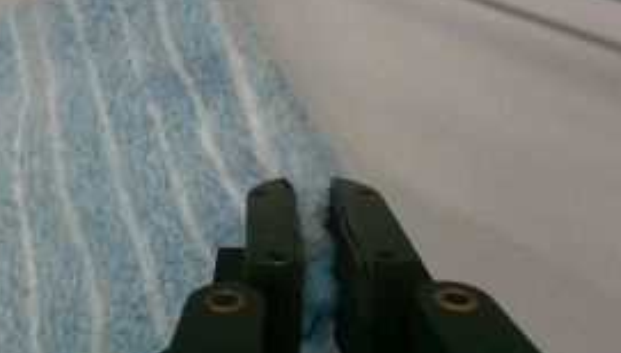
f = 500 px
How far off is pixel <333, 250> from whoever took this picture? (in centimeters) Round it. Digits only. 9
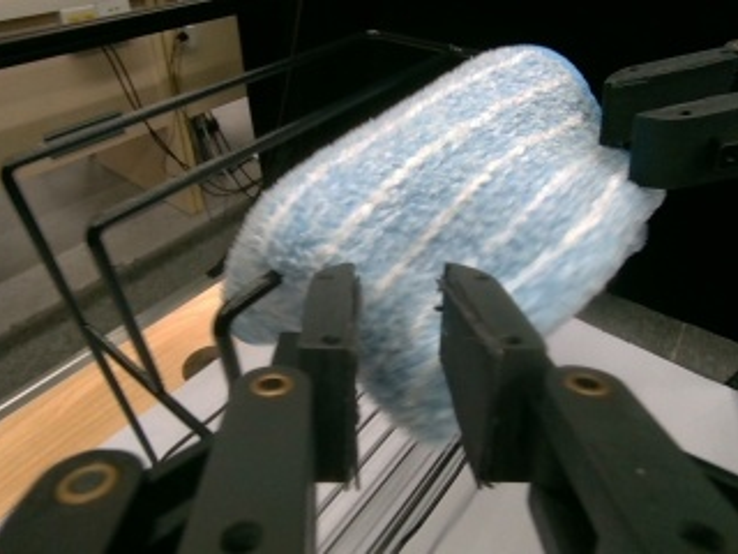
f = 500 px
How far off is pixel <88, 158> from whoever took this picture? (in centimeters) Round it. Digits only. 196
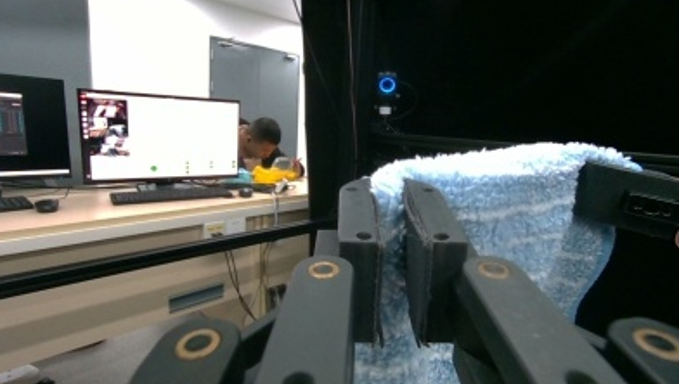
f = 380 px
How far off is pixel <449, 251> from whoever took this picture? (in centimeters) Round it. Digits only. 8
